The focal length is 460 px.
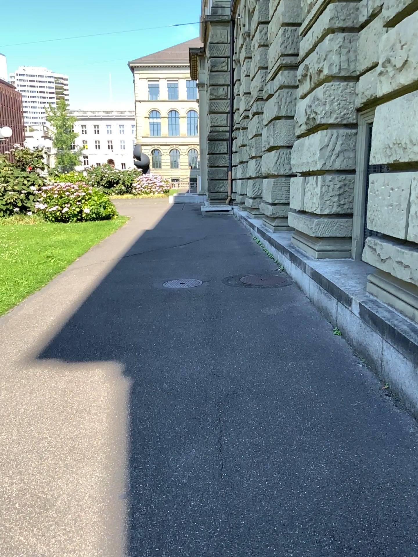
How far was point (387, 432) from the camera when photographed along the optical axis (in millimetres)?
2605

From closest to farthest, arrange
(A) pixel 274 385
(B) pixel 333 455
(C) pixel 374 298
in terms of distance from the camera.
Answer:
(B) pixel 333 455, (A) pixel 274 385, (C) pixel 374 298

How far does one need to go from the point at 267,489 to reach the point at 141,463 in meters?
0.68

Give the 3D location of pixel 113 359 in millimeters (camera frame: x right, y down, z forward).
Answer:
(-784, 716, 3838)

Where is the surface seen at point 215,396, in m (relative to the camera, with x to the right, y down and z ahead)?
(0.05, 0.84, 3.15)

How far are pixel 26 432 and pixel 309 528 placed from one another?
1.72 metres

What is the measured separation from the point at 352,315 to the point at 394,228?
908mm

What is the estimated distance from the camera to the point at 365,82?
4.70 metres

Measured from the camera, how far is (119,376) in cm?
351

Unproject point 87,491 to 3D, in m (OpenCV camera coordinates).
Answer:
(-0.58, 1.06, 2.23)

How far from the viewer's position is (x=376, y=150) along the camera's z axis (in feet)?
11.3

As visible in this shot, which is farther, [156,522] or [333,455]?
[333,455]

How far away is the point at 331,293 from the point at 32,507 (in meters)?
3.44

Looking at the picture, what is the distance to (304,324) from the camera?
14.6 ft

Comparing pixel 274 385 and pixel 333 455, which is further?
pixel 274 385

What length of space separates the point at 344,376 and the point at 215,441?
1.19m

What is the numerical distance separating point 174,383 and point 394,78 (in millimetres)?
2647

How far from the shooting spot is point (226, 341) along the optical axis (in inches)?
162

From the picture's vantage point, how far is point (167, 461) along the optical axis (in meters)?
2.46

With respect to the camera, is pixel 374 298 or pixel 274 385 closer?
pixel 274 385

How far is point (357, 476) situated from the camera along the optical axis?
2.25m

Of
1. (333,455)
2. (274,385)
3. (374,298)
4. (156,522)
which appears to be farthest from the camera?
(374,298)

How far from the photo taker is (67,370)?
3645mm
